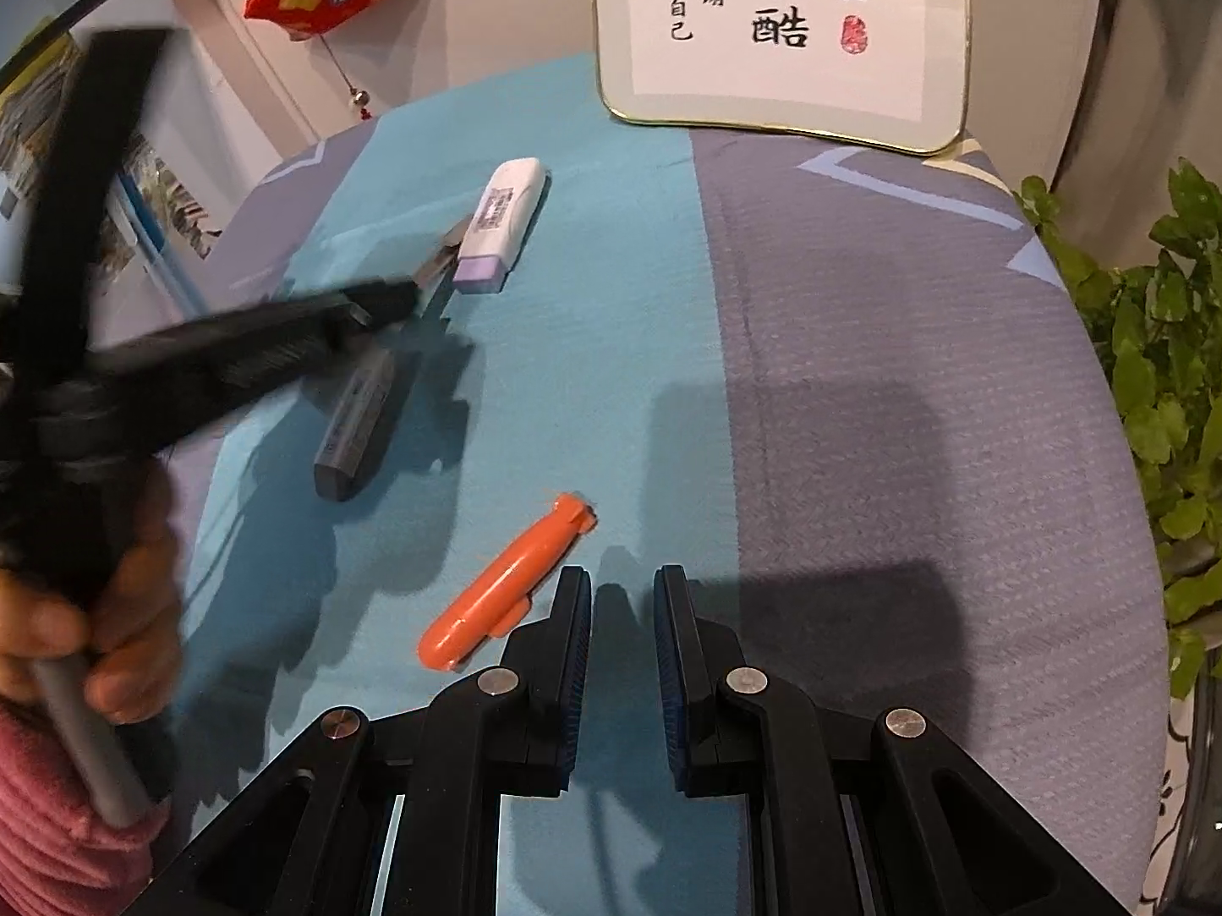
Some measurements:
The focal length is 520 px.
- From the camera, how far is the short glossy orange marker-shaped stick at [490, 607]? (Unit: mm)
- 141 mm
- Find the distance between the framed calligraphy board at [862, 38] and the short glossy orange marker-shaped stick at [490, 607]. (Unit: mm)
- 283 mm
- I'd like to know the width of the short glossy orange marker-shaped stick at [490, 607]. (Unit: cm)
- 1.7 cm
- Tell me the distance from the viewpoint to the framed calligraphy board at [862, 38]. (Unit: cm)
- 17.0 cm
